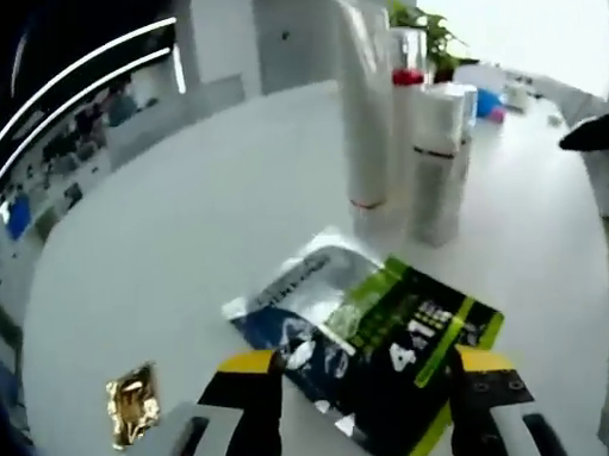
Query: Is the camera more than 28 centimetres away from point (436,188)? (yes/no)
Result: No.
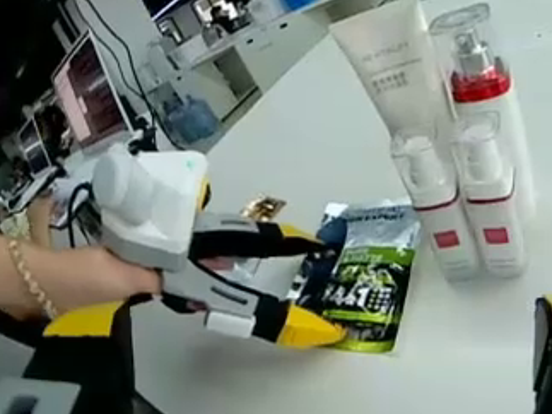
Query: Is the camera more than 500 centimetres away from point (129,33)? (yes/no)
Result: No.
